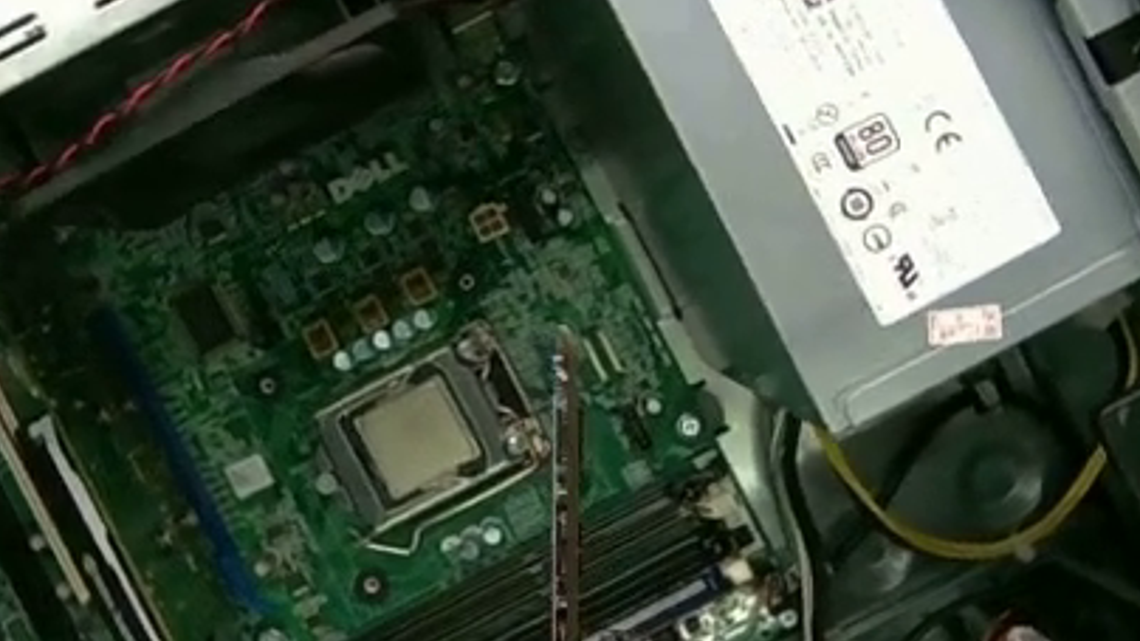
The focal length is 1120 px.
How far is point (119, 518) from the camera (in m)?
0.31
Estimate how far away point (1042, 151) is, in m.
0.23
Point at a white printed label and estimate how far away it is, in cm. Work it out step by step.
Location: (847, 43)
Opposite edges: (793, 162), (975, 66)
Size in pixels = sqrt((975 - 793)^2 + (162 - 66)^2) = 206 px
Actual size ≈ 4.3 cm
Distance from the camera = focal length * actual size / size in pixels = 1120 * 4.3 / 206 = 23.4 cm
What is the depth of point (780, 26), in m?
0.23
